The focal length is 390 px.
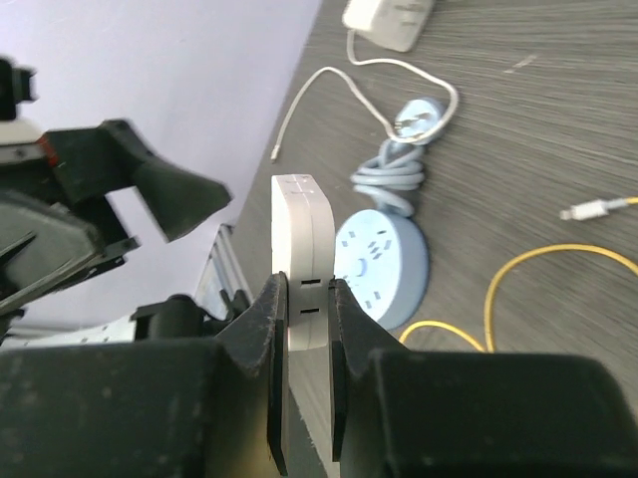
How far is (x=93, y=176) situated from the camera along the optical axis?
0.27 meters

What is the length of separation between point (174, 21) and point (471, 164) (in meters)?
0.53

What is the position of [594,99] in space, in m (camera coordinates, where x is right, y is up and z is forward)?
(0.159, 0.081, 0.224)

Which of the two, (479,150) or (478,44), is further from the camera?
(478,44)

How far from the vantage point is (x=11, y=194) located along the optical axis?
0.623 feet

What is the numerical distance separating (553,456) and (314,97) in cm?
56.0

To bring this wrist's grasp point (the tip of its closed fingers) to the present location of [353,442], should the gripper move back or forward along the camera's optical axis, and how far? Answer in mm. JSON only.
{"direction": "back", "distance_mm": 90}

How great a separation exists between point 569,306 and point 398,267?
0.365ft

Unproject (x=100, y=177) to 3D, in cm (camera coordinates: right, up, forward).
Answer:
(-15.6, 4.3, 27.3)

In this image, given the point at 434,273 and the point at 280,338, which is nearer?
the point at 280,338

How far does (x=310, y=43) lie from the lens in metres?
0.60

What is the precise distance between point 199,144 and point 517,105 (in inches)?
21.97

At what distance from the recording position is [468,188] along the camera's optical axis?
0.941 ft

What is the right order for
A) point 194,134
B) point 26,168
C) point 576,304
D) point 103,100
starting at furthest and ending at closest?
point 194,134 → point 103,100 → point 26,168 → point 576,304

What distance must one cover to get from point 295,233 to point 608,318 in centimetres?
17.2

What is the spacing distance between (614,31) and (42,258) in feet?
1.09

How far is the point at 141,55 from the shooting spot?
598 millimetres

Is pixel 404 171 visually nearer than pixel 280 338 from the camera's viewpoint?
No

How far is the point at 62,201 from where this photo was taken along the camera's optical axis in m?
0.26

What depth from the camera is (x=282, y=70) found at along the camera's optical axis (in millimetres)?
686

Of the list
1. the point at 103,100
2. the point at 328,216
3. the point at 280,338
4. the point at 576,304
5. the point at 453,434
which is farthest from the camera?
the point at 103,100

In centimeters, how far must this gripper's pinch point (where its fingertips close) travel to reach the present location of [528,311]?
15.2

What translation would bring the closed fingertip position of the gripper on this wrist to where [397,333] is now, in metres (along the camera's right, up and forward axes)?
(0.065, -0.059, 0.167)

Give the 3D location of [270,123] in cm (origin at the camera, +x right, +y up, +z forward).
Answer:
(-9.2, 21.2, 72.2)

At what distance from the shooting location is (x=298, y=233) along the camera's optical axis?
13.2cm

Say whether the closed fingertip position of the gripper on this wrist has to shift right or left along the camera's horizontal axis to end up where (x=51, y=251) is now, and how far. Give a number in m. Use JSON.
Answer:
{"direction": "left", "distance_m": 0.126}

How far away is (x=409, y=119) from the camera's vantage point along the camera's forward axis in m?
0.32
